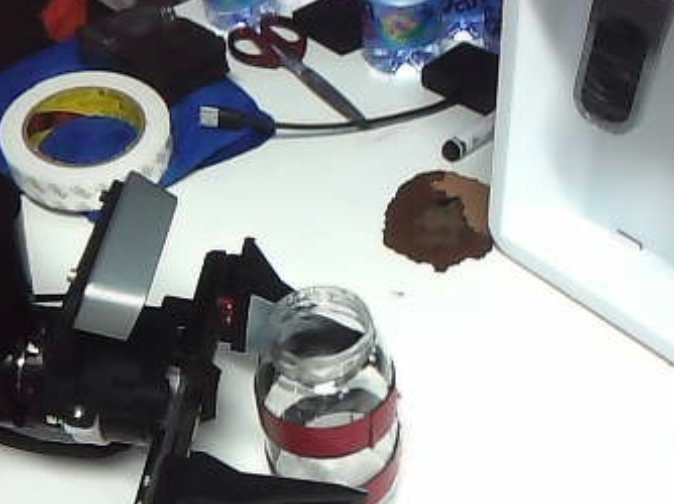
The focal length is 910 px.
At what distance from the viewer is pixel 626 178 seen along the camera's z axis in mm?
542

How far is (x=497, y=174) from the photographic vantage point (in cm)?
57.3

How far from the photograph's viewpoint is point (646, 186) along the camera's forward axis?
531mm

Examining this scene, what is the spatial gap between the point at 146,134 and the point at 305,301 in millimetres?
297

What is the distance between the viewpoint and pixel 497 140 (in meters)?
0.558

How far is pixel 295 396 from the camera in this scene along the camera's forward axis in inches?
15.16

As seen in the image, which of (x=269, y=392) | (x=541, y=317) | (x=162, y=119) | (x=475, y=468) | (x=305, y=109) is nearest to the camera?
(x=269, y=392)

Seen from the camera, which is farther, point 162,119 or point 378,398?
point 162,119

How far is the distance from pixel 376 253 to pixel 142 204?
0.848ft

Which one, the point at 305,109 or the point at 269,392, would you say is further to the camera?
the point at 305,109

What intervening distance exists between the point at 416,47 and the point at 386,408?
17.23 inches

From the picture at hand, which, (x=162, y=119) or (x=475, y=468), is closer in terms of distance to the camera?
(x=475, y=468)

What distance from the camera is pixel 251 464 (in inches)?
19.37

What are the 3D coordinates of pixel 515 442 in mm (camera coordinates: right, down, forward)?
(97, 104, 489)

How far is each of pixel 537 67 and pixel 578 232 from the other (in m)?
0.122

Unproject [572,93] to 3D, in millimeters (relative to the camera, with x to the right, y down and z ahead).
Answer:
(134, -90, 529)

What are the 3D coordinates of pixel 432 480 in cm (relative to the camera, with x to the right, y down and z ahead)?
(5.1, 12.1, 47.5)

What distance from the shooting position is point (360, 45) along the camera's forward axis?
0.816 meters

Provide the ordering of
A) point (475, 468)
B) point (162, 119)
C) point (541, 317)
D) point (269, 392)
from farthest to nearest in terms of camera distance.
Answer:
point (162, 119) > point (541, 317) > point (475, 468) > point (269, 392)

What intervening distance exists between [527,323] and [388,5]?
309mm

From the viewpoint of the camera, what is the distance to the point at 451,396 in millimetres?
516

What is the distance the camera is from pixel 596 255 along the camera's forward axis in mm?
571

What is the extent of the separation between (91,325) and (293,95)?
17.60 inches
